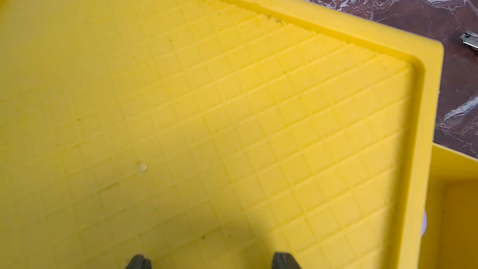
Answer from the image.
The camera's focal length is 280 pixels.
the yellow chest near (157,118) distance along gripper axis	1.6 in
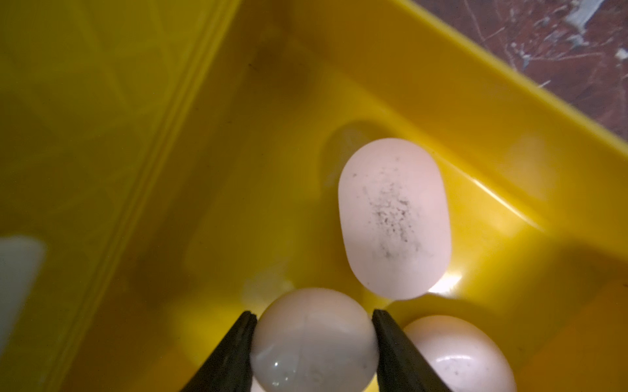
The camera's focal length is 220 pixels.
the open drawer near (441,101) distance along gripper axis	0.6 in
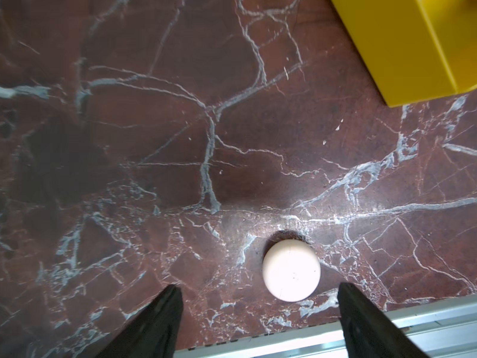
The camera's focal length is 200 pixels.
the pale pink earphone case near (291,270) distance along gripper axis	2.0 in
